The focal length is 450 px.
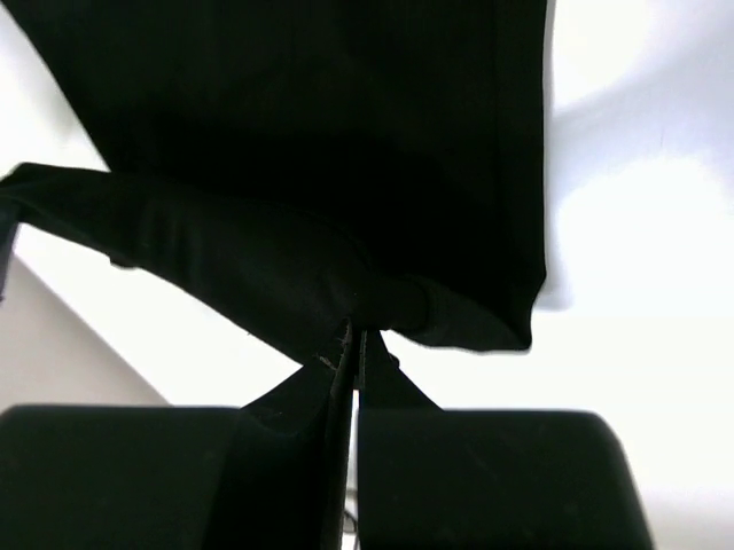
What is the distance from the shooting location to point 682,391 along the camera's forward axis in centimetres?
21.0

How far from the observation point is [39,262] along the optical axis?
2.099 feet

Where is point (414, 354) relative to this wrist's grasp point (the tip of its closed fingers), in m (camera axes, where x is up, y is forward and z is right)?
(-0.037, 0.153, 0.031)

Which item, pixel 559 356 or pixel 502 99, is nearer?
pixel 502 99

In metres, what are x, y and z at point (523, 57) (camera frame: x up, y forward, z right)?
(0.075, 0.156, 0.051)

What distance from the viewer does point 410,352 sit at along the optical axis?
305 millimetres

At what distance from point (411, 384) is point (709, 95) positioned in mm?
130

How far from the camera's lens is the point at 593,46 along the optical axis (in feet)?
0.470

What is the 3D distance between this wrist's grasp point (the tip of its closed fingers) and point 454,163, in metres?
0.089

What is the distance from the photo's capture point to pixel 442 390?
1.029 ft

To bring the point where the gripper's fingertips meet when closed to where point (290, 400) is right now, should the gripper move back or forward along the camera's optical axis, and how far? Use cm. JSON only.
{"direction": "back", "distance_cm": 6.6}

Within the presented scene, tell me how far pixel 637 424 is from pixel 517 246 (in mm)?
126

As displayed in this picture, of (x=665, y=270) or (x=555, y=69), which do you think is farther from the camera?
(x=665, y=270)

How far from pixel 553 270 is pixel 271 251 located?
0.423 ft

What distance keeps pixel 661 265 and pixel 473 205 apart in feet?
0.259

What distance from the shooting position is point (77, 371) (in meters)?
0.762

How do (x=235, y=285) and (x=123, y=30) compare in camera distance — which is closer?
(x=235, y=285)

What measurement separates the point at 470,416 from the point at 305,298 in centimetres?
16.5

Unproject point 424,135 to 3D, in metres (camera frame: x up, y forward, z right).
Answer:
(0.058, 0.193, 0.020)

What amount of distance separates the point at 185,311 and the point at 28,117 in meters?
0.214

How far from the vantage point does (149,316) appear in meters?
0.535

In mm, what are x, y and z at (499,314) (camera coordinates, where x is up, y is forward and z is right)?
(-22, 230, 62)

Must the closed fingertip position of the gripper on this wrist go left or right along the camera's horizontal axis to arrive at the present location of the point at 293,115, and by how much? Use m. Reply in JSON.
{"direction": "left", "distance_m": 0.036}

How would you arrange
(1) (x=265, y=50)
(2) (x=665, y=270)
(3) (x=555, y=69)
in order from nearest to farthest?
(3) (x=555, y=69)
(2) (x=665, y=270)
(1) (x=265, y=50)

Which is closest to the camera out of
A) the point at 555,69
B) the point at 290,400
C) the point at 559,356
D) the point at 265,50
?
the point at 290,400

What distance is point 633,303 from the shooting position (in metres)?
0.195

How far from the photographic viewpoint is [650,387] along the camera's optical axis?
0.219 m
